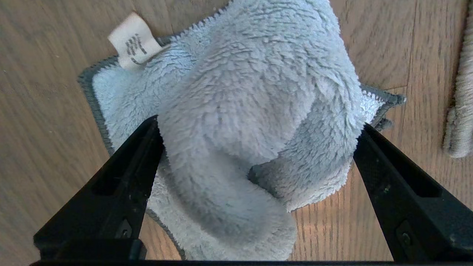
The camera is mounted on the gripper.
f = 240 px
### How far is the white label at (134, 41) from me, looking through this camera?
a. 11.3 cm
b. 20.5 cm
a. 11.3 cm

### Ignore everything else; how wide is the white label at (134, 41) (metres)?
0.020 m

